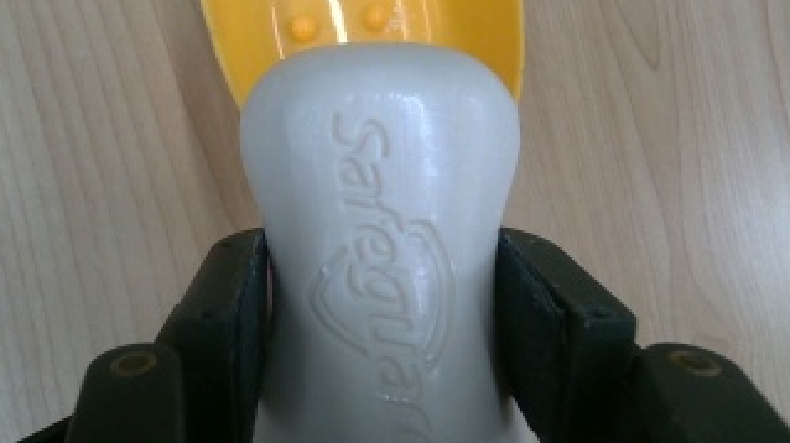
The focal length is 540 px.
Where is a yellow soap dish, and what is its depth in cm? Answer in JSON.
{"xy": [357, 11], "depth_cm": 14.7}
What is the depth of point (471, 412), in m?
0.080
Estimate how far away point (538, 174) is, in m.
0.186
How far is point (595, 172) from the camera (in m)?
0.189
